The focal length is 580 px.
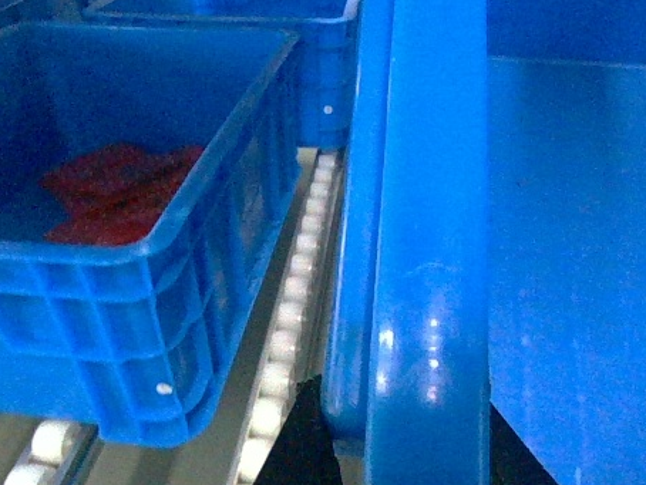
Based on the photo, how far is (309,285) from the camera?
562 millimetres

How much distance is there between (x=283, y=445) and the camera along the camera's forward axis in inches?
3.00

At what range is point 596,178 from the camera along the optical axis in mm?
267

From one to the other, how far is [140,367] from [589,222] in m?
0.254

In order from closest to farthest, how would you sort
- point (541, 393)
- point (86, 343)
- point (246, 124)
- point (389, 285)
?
point (389, 285), point (541, 393), point (86, 343), point (246, 124)

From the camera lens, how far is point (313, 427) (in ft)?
0.264

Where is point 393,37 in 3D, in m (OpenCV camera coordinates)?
(0.012, -0.034, 0.096)

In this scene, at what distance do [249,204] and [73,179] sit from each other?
266mm

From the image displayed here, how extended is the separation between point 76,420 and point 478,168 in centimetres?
37.4

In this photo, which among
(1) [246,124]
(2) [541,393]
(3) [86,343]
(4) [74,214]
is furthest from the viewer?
(4) [74,214]

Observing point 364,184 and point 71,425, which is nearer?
point 364,184

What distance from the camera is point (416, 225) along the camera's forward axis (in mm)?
79

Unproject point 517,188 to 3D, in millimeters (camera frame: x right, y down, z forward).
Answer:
(97, -27, 284)

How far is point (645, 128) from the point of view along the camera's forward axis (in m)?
0.267

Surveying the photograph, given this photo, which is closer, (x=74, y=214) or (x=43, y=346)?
(x=43, y=346)

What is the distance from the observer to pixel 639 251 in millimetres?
248

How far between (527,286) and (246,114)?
271 millimetres

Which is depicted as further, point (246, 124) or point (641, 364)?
point (246, 124)

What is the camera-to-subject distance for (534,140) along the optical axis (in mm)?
288

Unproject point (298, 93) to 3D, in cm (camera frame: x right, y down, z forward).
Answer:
(-2.9, -17.9, 69.9)

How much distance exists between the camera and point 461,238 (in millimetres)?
78

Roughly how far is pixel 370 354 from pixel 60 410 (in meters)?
0.360

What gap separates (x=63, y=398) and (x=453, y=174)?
35.7 cm
